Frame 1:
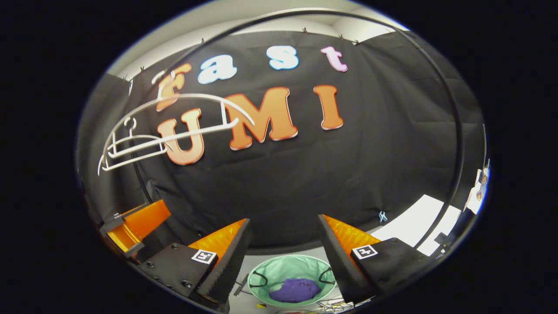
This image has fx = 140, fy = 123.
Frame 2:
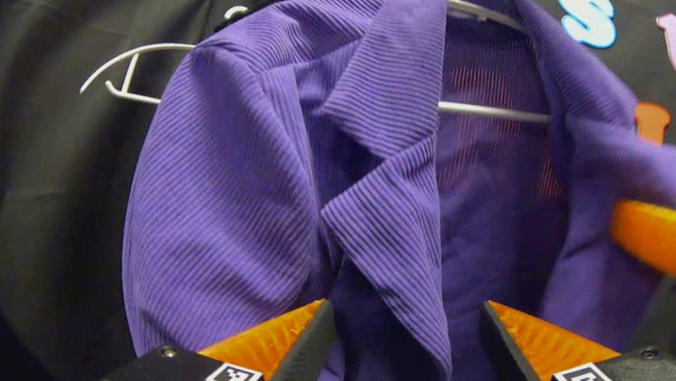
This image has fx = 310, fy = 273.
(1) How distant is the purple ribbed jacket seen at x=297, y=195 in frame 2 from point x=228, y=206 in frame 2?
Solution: 43 millimeters
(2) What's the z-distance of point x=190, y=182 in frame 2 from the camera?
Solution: 163 millimeters
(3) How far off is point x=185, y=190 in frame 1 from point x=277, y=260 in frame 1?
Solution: 708 millimeters
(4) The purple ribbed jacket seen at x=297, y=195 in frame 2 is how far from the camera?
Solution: 153 millimeters
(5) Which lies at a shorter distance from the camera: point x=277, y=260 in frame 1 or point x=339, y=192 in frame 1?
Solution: point x=277, y=260 in frame 1
